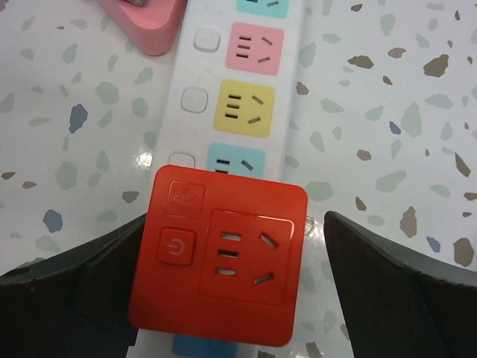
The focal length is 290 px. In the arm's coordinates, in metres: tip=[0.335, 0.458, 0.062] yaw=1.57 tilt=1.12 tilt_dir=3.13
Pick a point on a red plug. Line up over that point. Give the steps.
Red plug: pixel (218, 271)
Spot straight below the gripper: (241, 218)
Gap right in the picture ≈ -0.010 m
Gap up in the picture ≈ -0.024 m
Picture right, in the arm's axes = (cos(yaw), sin(yaw)) = (cos(1.57), sin(1.57)) = (0.001, 1.000)
Picture up, in the arm's axes = (-sin(yaw), cos(yaw)) = (-1.000, 0.001)
Move = gap right × picture right + gap up × picture up = -0.010 × (0.001, 1.000) + (-0.024) × (-1.000, 0.001) = (0.024, -0.010) m
Target = tip + move = (0.335, 0.458) + (0.024, -0.010) = (0.359, 0.448) m
Length of the move = √(0.024² + (-0.010)²) = 0.026 m
Lined up before the move (within 0.02 m)? 0.026 ≥ 0.02, so no
